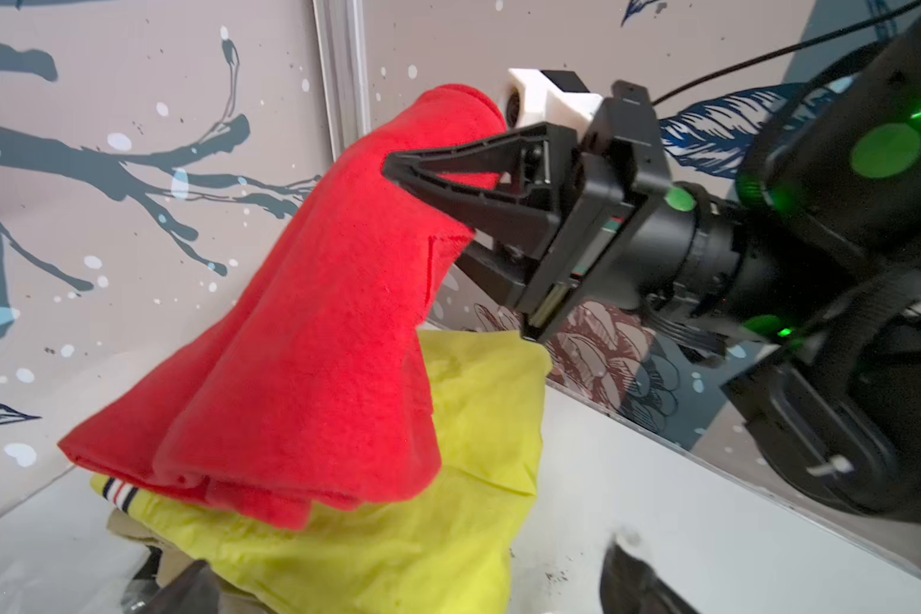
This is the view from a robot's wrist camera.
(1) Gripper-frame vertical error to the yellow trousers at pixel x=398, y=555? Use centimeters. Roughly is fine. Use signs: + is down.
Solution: 12
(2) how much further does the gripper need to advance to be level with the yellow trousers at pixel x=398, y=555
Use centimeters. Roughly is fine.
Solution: 10
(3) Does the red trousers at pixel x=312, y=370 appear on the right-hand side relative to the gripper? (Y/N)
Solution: N.
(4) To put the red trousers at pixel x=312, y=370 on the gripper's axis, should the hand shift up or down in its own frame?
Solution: up
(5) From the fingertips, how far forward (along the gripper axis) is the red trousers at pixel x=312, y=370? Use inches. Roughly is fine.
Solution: 2
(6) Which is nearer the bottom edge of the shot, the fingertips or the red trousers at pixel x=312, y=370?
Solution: The fingertips.
